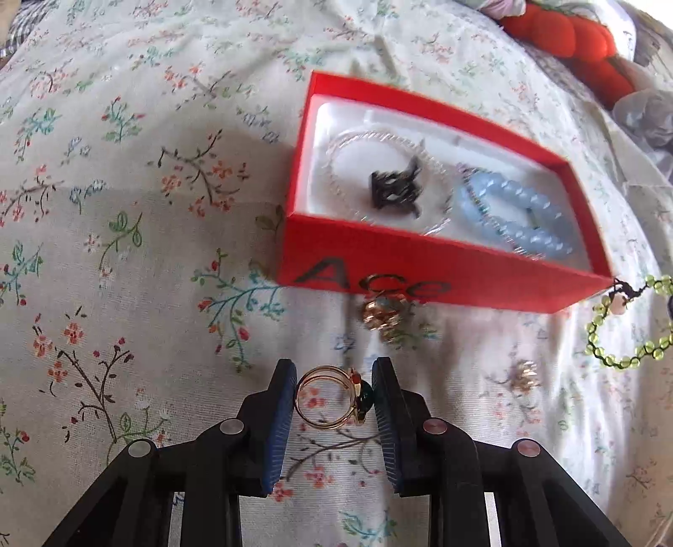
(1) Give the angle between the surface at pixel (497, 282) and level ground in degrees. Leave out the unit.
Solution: 89
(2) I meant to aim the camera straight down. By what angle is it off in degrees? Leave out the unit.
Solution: 27
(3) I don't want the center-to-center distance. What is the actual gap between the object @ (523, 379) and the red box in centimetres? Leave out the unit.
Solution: 3
